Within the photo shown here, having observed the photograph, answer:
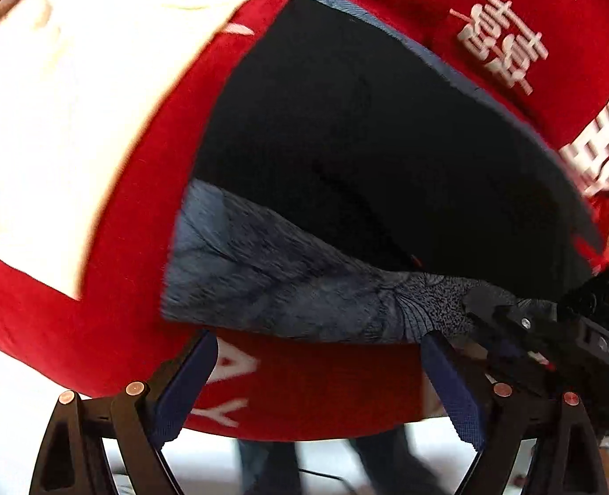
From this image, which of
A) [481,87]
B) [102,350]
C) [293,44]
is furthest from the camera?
[481,87]

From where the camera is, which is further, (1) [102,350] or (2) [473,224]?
(2) [473,224]

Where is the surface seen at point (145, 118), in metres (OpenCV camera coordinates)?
(-0.097, -0.078, 0.131)

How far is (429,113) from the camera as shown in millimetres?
197

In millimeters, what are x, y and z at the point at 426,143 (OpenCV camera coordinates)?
(89, -77, 177)

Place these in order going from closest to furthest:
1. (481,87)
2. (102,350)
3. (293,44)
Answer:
(102,350) → (293,44) → (481,87)

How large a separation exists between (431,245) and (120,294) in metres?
0.188

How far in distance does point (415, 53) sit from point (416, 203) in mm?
223

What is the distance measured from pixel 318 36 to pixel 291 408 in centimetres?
28.9

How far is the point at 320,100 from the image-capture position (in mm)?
147

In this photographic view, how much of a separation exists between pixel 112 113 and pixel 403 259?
202 mm

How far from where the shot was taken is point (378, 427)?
0.197 meters

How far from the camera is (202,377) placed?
0.094m

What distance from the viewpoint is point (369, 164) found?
151 millimetres

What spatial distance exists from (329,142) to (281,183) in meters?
0.038

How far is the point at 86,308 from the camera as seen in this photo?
0.388 ft

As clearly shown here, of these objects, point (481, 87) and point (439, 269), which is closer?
point (439, 269)

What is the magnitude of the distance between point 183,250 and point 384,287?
107 millimetres

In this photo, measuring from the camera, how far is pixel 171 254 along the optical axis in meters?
0.120

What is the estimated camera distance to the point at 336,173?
14.2 centimetres

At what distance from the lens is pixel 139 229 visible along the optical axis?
0.129 m

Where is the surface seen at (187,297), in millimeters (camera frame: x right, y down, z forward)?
(-55, 23, 119)

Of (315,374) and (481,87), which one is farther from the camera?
(481,87)
